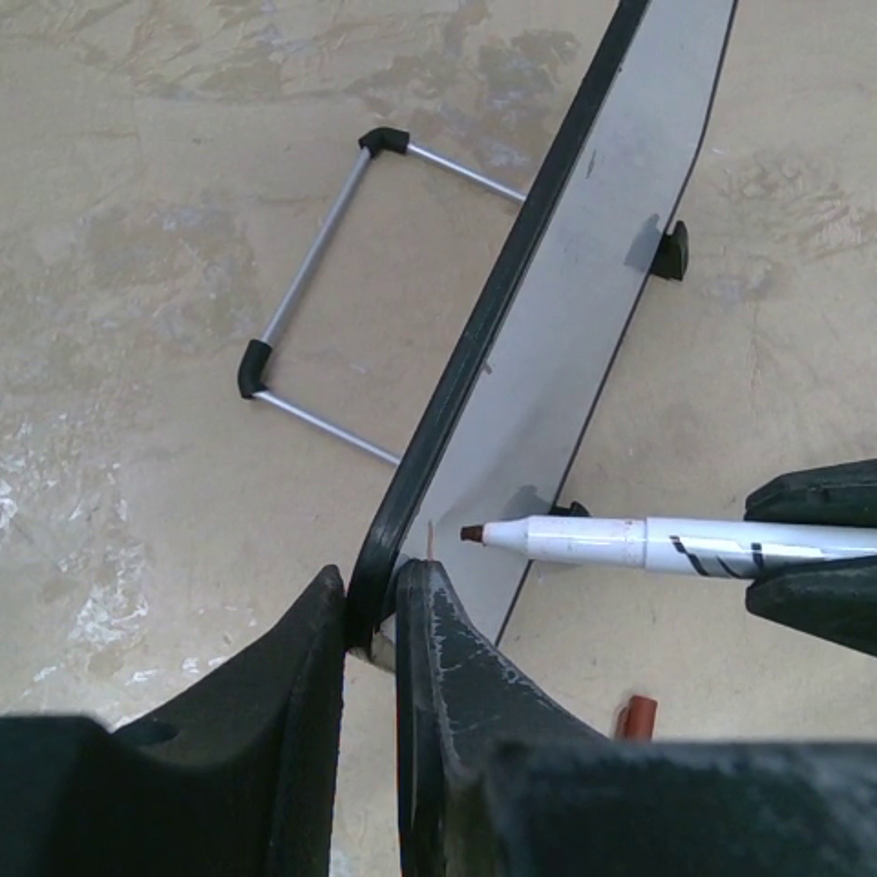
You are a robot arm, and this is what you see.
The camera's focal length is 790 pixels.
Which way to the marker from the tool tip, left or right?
right

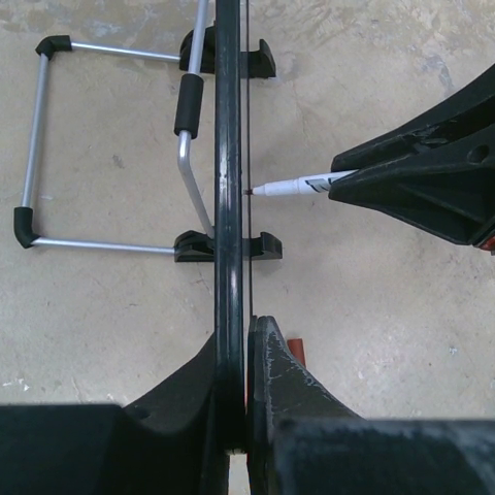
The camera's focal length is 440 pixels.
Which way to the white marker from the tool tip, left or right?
right

